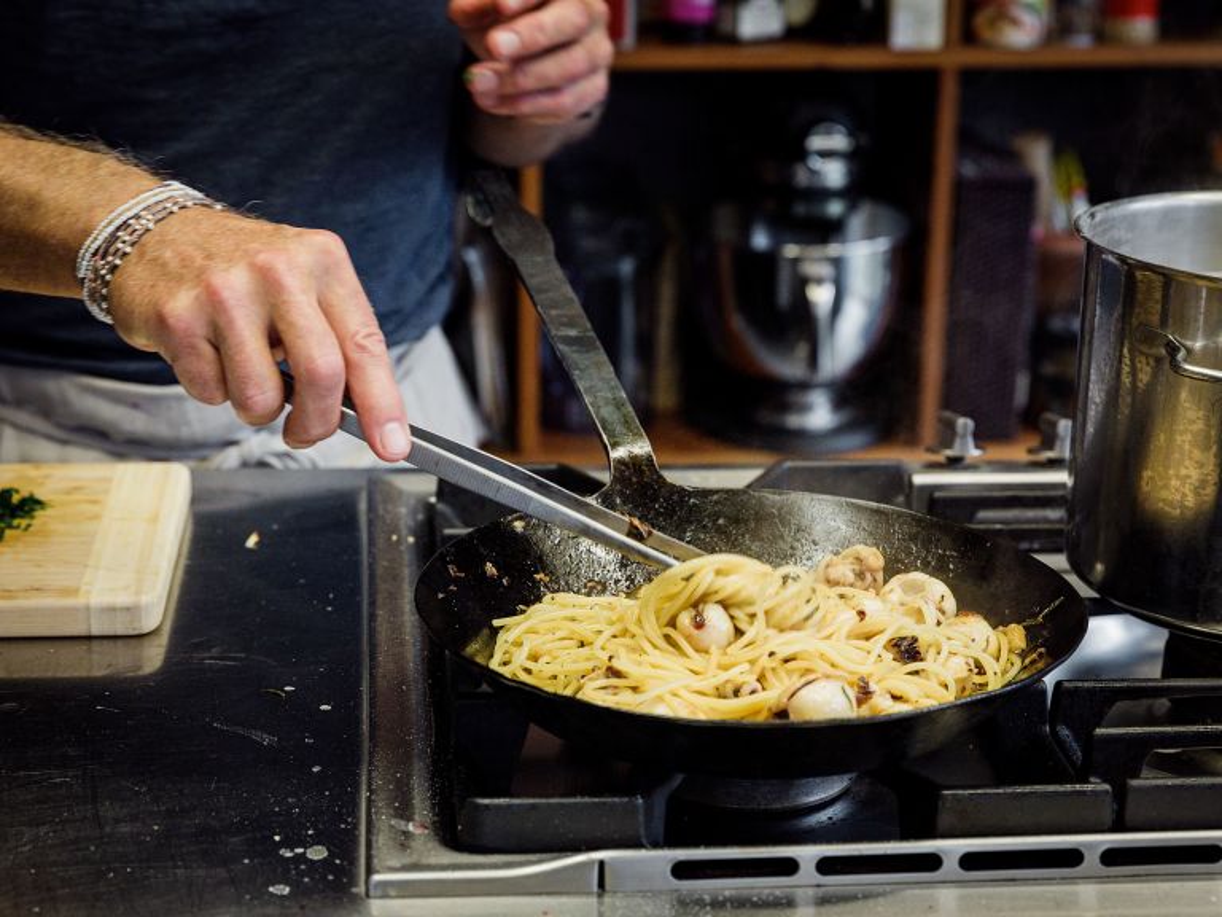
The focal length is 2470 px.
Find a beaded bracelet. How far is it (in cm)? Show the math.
Location: (126, 239)
Opposite edges: (81, 298), (179, 183)
Size in pixels = √((179 - 81)² + (298 - 183)²) = 151 px
Actual size ≈ 6.9 cm
Depth = focal length · actual size / size in pixels = 2470 · 6.9 / 151 = 112.9 cm
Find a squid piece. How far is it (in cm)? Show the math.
Location: (821, 701)
Opposite edges: (785, 702), (856, 699)
Size in pixels = √((856 - 785)² + (702 - 699)²) = 71 px
Actual size ≈ 2.9 cm
Depth = focal length · actual size / size in pixels = 2470 · 2.9 / 71 = 100.9 cm
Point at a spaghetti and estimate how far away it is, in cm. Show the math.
Location: (762, 640)
Opposite edges: (495, 645), (1025, 640)
Size in pixels = √((1025 - 495)² + (645 - 640)²) = 530 px
Actual size ≈ 24.2 cm
Depth = focal length · actual size / size in pixels = 2470 · 24.2 / 530 = 112.8 cm
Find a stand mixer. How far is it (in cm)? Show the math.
Location: (797, 301)
Opposite edges: (778, 448), (826, 117)
Size in pixels = √((826 - 778)² + (448 - 117)²) = 334 px
Actual size ≈ 30.2 cm
Depth = focal length · actual size / size in pixels = 2470 · 30.2 / 334 = 223.3 cm
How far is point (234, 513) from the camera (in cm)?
135.3
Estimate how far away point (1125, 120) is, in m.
2.481
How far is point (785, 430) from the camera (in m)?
2.298
